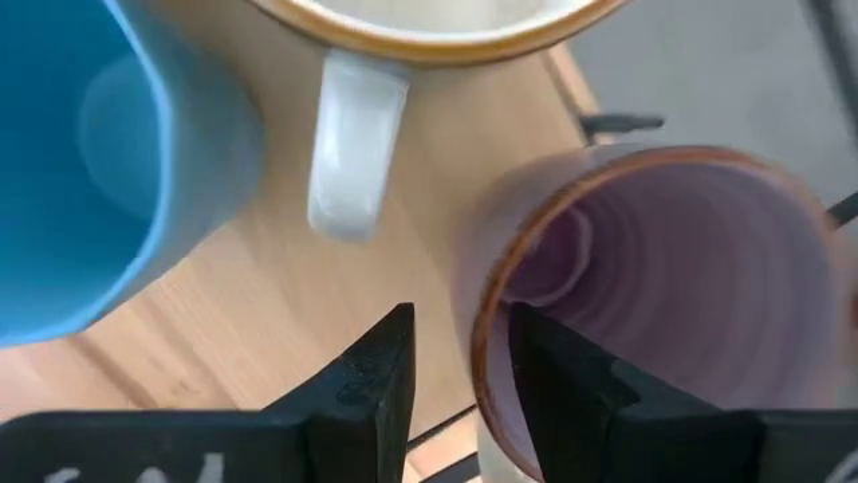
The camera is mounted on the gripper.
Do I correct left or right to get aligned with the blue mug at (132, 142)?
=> Relative to my fingers, the blue mug at (132, 142) is on my left.
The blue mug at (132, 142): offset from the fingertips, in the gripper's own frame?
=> The TCP reaches the blue mug at (132, 142) after a tool-frame translation of 12.5 centimeters left, 3.4 centimeters up and 7.6 centimeters forward.
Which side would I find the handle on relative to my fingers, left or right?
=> Relative to my fingers, the handle is on my left.
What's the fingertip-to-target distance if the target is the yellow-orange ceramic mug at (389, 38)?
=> Distance from the claw tips to the yellow-orange ceramic mug at (389, 38) is estimated at 7.0 centimeters.
